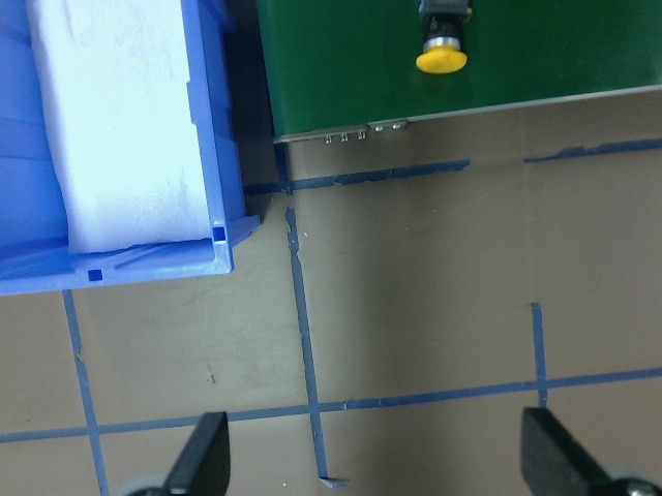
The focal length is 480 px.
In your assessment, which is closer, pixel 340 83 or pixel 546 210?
pixel 340 83

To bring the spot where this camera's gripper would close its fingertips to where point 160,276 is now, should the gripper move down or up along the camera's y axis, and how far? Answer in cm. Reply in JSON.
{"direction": "up", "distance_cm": 3.8}

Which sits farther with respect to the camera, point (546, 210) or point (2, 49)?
point (546, 210)

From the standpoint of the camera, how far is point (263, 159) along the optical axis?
47.6 cm

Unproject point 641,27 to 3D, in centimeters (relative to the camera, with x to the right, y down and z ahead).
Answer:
(25.2, -18.2, 39.0)

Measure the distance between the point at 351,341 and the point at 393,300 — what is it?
6.2cm

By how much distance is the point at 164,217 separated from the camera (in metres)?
0.45

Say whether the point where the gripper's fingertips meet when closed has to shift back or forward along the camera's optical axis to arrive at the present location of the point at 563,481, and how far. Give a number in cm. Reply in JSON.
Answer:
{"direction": "back", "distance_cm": 4.3}

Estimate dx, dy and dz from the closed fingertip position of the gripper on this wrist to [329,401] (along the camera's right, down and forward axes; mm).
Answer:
(-17, 103, 348)

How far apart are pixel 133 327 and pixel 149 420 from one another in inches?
4.07

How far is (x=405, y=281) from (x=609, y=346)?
0.22 meters

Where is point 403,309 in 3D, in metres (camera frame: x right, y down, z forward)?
(0.072, 0.061, 0.494)

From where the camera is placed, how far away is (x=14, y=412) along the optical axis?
0.52 metres

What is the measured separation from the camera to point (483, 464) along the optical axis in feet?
1.69

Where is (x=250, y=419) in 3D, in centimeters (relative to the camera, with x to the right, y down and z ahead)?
(-8.8, 18.1, 51.2)

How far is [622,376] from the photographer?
501mm

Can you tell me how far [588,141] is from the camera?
0.47 m

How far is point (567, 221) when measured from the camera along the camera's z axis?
480mm

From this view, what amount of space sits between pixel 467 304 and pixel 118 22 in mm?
425

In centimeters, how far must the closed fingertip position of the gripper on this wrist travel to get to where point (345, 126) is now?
28.8

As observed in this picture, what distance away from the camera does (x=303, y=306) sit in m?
0.49

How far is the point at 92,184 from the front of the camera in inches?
17.56

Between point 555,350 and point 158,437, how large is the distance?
0.43 meters

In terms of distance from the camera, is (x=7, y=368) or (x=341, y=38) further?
(x=7, y=368)

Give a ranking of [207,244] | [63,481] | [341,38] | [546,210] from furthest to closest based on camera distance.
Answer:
[63,481] → [546,210] → [207,244] → [341,38]

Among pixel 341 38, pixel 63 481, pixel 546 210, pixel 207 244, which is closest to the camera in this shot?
pixel 341 38

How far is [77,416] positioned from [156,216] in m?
0.25
